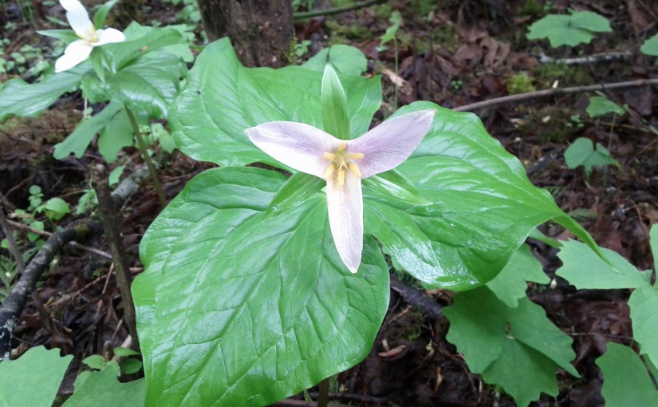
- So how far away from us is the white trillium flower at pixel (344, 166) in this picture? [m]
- 0.280 metres
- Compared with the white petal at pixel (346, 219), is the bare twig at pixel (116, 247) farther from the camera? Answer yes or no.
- Yes
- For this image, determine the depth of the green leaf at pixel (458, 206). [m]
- 0.306 metres
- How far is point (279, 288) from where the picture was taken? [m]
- 0.296 metres
